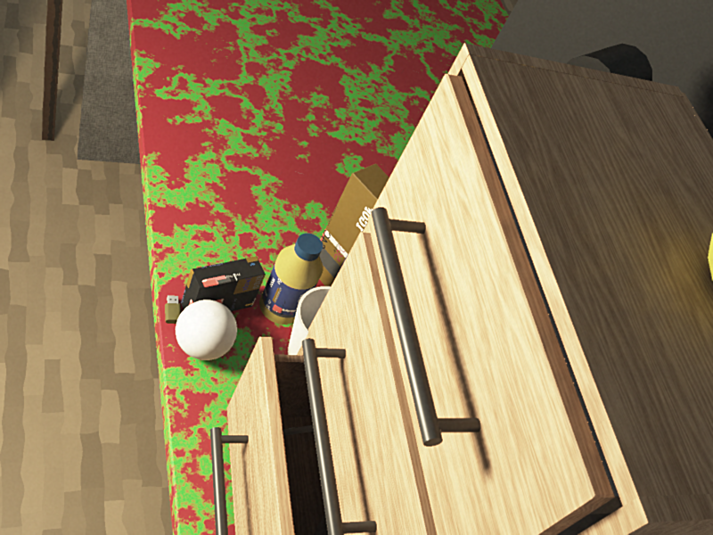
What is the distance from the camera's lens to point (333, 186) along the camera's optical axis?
1109 mm

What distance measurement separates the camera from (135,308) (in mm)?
1976

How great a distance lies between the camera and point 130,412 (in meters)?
1.805

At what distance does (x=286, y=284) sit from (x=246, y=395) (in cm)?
16.7

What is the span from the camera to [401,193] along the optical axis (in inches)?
21.48

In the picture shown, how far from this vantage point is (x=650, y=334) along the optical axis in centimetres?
38.9

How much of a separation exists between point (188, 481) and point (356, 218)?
0.345m

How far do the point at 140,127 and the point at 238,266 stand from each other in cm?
31.3

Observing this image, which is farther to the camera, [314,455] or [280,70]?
[280,70]

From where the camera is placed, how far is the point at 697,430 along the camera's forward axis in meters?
0.360

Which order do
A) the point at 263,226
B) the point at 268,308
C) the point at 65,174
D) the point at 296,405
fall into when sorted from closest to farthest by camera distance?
the point at 296,405 → the point at 268,308 → the point at 263,226 → the point at 65,174

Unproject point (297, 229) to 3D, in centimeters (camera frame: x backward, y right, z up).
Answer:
(-103.5, -8.0, 5.1)

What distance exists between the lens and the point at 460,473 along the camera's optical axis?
440 millimetres

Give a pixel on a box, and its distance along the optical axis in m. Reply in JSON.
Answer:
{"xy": [225, 283], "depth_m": 0.859}

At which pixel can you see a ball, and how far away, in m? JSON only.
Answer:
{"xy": [206, 330], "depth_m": 0.819}

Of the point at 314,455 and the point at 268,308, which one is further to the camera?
the point at 268,308

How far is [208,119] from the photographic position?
1106mm

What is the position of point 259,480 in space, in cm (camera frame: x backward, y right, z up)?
(-68.0, -8.6, -18.9)

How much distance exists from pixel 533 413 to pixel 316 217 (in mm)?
712
